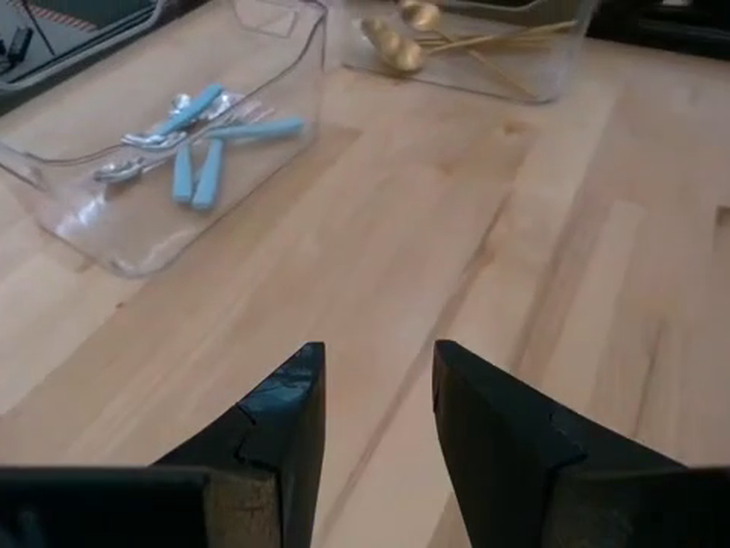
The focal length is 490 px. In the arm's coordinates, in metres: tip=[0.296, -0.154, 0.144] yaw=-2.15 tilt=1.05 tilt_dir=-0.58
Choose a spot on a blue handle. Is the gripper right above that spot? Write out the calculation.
Blue handle: pixel (206, 192)
Spot straight below the gripper: (348, 542)
Error right in the picture ≈ -0.108 m
Error up in the picture ≈ 0.252 m
Picture right, in the arm's axes = (cos(yaw), sin(yaw)) = (cos(-2.15), sin(-2.15)) = (-0.547, -0.837)
Picture up, in the arm's axes = (-sin(yaw), cos(yaw)) = (0.837, -0.547)
Move = error right * picture right + error up * picture up = -0.108 * (-0.547, -0.837) + 0.252 * (0.837, -0.547) = (0.270, -0.047) m
Target = tip + move = (0.296, -0.154) + (0.270, -0.047) = (0.566, -0.201) m
Distance to move = sqrt(0.270^2 + (-0.047)^2) = 0.274 m
Lined up (within 0.02 m)? 0.274 >= 0.02, so no
